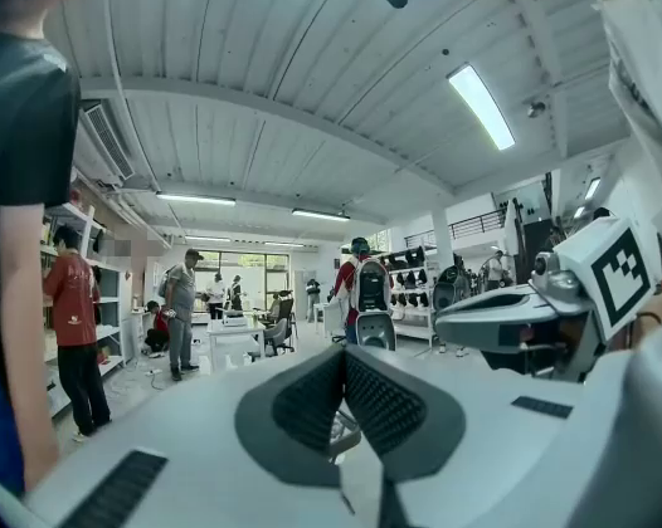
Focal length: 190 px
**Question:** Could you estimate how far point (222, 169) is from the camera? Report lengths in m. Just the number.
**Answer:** 2.34

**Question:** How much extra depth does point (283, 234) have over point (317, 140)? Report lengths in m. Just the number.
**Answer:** 2.80

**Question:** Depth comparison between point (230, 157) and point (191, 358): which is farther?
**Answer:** point (191, 358)

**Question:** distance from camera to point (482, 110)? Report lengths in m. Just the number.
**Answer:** 0.95

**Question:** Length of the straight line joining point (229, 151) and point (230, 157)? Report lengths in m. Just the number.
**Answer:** 0.13

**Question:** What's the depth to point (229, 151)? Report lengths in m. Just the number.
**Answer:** 2.01

